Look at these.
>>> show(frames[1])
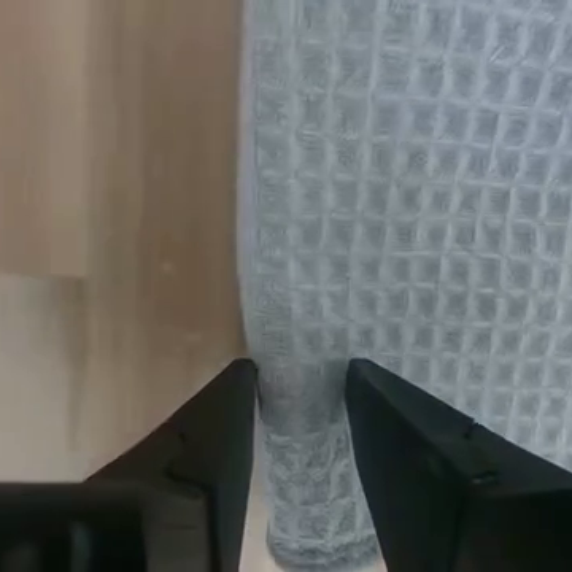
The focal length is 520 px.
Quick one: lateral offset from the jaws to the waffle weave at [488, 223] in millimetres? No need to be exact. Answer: Right 38 millimetres
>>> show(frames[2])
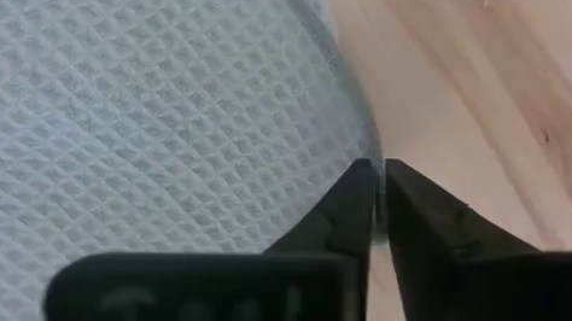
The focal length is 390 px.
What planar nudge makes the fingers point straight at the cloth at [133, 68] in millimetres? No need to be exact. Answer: Left 81 millimetres; up 21 millimetres
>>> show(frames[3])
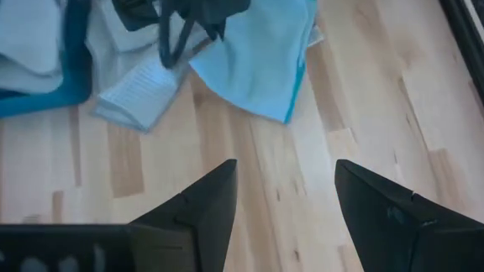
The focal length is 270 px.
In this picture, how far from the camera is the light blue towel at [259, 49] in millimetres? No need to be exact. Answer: 399 millimetres
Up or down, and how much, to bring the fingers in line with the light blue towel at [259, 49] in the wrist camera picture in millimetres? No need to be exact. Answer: Up 16 millimetres
